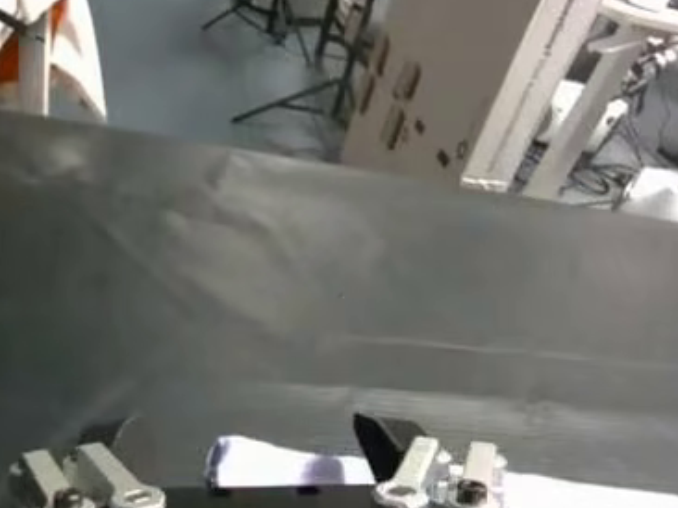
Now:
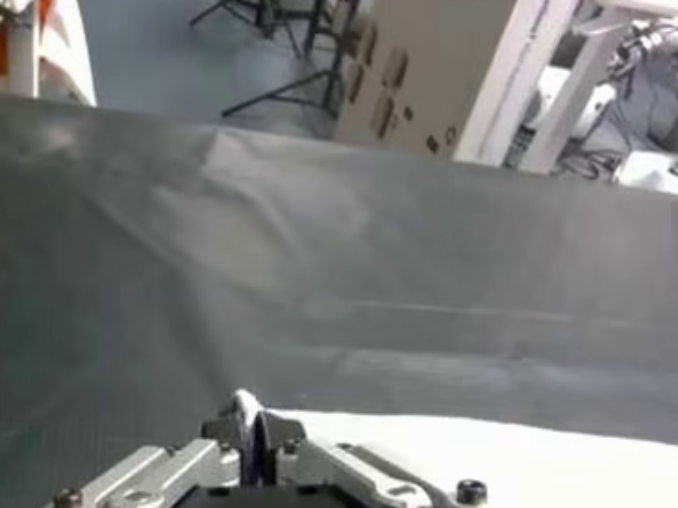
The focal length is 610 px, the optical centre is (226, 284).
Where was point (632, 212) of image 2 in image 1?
[649, 244]
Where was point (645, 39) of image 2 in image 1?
[659, 56]
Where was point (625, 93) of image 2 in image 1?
[637, 108]
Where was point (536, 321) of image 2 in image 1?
[551, 361]
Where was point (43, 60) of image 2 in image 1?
[54, 67]
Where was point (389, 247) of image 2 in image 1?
[402, 279]
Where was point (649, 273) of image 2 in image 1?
[666, 310]
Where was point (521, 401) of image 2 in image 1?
[535, 447]
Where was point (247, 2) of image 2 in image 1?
[259, 9]
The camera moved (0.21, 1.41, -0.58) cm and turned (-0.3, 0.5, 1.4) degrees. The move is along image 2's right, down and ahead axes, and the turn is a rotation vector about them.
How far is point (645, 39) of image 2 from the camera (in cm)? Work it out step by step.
Same point in image 1: (659, 56)
Lens distortion: small
Corrected for the turn = (659, 56) rotated by (0.3, -0.5, -1.4) degrees = (646, 43)
Shift in y = 43 - 39 = 4 px, too small to triangulate
Estimated depth ≈ 183.3 cm
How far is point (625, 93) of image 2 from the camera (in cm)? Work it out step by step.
Same point in image 1: (637, 108)
Lens distortion: small
Corrected for the turn = (637, 108) rotated by (0.3, -0.5, -1.4) degrees = (626, 96)
Shift in y = 96 - 93 = 3 px, too small to triangulate
Estimated depth ≈ 331.8 cm
